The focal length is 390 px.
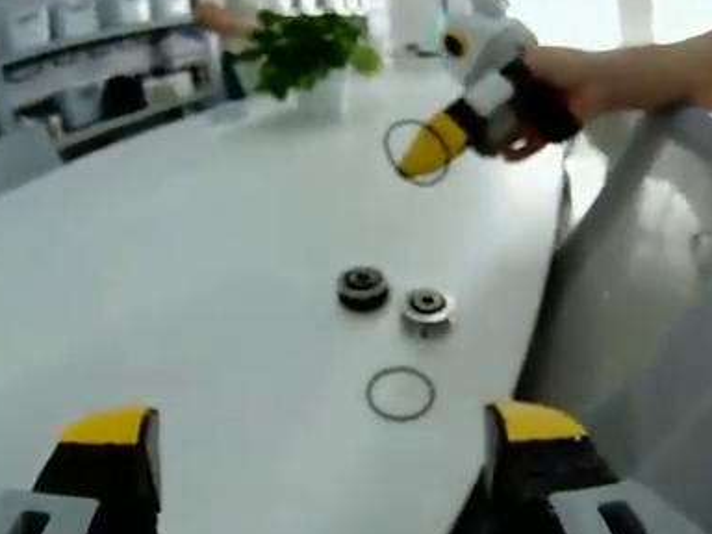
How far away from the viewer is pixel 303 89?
888 mm

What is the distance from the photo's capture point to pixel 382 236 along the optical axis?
0.424 metres

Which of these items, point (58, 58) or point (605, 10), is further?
point (605, 10)

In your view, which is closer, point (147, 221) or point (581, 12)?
point (147, 221)

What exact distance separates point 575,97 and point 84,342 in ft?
1.547

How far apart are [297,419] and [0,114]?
8.579 ft

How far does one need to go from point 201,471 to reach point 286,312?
6.15 inches

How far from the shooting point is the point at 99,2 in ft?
4.856

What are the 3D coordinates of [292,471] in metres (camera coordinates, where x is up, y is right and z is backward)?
(-0.118, -0.033, -0.202)

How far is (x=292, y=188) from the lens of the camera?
1.840ft

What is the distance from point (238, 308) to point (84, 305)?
17.7 centimetres

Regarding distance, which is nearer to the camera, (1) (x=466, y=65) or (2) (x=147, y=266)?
(1) (x=466, y=65)

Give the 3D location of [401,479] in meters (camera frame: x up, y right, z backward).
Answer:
(-0.118, 0.028, -0.196)

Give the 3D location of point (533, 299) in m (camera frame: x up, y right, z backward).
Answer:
(-0.030, 0.152, -0.315)

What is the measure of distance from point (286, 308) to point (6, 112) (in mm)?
2552

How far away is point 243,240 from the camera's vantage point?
43.7cm

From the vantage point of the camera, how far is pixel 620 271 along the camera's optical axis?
11.15 inches

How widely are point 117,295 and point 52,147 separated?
104.9cm

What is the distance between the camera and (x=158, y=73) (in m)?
2.410

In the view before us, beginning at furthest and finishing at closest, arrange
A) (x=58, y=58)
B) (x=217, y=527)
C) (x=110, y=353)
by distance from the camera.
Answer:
(x=58, y=58)
(x=110, y=353)
(x=217, y=527)

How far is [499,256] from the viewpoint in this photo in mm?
374

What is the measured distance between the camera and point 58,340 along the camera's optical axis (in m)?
0.289

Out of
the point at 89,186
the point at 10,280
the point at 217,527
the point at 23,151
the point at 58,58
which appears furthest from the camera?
the point at 58,58
